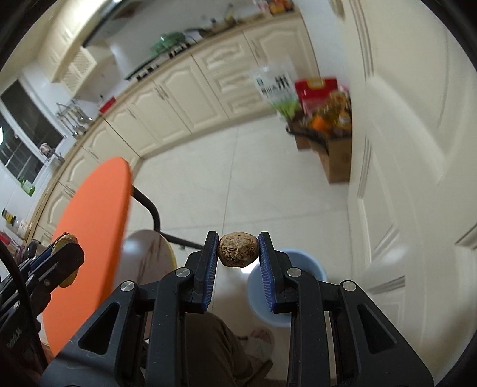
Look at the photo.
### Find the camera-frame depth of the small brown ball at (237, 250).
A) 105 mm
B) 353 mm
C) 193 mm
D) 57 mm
A)

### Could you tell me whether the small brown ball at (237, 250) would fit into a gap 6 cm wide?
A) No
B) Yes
B)

